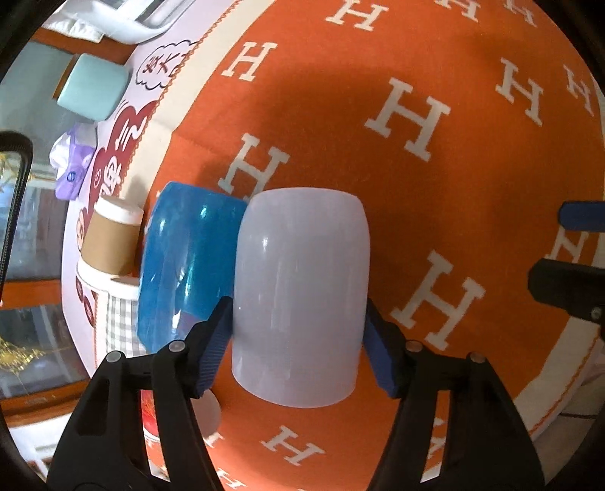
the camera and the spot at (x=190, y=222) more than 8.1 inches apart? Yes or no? No
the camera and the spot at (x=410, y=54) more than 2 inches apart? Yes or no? Yes
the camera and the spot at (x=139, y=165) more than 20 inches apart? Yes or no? No
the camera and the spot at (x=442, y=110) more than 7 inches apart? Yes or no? No
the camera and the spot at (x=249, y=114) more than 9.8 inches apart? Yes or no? No
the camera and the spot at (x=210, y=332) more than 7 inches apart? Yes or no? No
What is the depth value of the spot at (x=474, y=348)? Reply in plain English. Around 4.0 inches.
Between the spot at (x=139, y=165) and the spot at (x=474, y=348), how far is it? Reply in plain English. Roughly 13.8 inches in a straight line.
